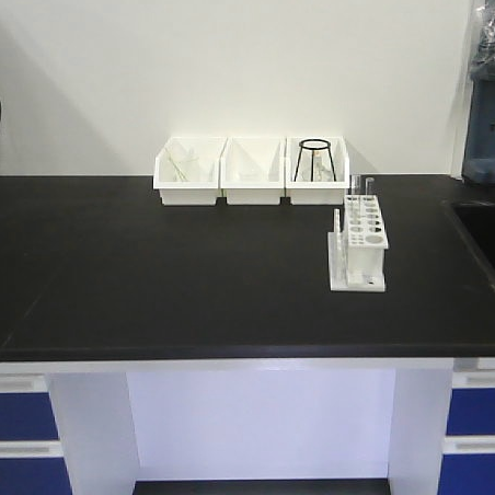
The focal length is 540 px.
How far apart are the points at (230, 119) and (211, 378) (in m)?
0.684
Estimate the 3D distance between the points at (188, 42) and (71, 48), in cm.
30.7
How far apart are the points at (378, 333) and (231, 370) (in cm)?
60.8
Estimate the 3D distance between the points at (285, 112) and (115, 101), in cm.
45.8
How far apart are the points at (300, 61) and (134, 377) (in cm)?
91.4
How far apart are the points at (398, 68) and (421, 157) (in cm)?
25.0
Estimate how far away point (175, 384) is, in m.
1.373
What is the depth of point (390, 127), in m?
1.468
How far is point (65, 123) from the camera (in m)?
1.479
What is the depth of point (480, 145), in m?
1.474
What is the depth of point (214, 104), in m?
1.450
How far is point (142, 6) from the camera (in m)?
1.356
